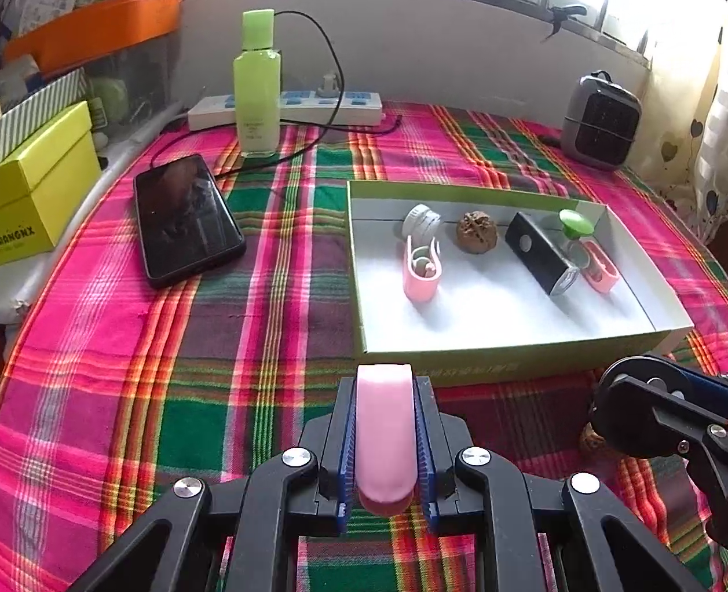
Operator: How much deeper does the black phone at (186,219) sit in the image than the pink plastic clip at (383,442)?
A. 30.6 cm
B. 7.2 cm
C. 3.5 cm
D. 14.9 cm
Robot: D
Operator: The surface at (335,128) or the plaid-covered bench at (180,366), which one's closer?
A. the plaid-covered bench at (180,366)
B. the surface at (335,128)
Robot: A
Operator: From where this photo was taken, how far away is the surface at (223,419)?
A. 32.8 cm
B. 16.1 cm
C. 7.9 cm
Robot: B
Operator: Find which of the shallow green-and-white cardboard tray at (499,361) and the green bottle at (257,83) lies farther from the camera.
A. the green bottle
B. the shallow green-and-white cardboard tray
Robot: A
